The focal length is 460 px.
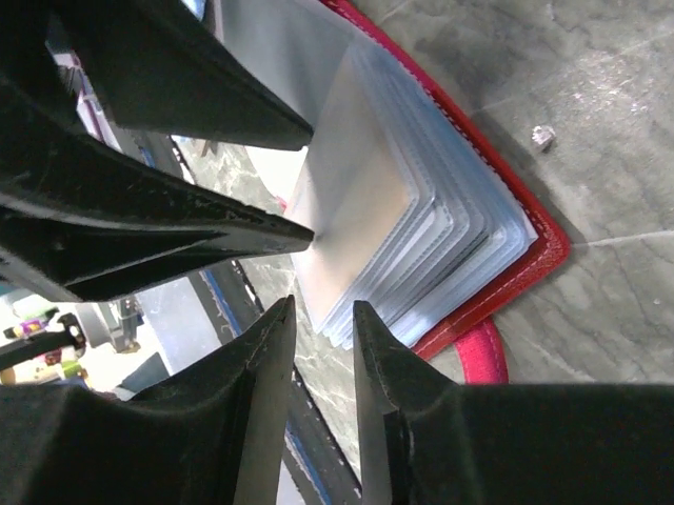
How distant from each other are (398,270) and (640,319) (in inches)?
2.43

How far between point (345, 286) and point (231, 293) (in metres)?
0.211

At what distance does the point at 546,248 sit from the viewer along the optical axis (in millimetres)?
115

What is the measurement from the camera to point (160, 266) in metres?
0.157

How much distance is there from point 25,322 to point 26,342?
67.22 inches

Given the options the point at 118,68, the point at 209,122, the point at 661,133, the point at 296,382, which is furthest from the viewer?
the point at 296,382

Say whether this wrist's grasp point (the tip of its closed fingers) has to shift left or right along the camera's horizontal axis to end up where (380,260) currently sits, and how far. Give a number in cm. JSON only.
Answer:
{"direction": "right", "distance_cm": 1.8}

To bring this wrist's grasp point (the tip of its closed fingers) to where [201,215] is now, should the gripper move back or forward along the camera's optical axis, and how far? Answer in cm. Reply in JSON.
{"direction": "back", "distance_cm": 2.3}

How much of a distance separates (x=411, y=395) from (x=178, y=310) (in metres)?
0.484

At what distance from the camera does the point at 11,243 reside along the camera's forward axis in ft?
0.343

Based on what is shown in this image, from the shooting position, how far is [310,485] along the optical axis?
349mm

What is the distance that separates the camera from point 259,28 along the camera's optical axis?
0.183 meters

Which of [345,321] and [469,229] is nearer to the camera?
[469,229]

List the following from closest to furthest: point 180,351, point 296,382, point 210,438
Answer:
point 210,438
point 296,382
point 180,351

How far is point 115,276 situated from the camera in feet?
0.500

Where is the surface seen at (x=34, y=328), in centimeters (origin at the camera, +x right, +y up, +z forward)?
(-161.3, -40.6, 242.5)

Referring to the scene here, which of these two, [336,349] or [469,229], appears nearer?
[469,229]

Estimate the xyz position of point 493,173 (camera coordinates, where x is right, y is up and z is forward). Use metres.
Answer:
(0.041, 0.021, 0.119)

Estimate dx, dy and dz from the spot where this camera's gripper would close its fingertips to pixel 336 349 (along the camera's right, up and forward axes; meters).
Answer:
(0.004, -0.033, 0.091)

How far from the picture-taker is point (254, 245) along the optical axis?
0.156 m

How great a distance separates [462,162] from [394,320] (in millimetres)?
62

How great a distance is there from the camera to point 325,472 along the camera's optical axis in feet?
1.043

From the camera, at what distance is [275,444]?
0.107 metres

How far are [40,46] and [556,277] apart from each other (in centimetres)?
15.1

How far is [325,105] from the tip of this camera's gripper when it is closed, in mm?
67

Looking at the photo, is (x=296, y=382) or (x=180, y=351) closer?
(x=296, y=382)

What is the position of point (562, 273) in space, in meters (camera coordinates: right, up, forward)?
(0.059, -0.005, 0.118)
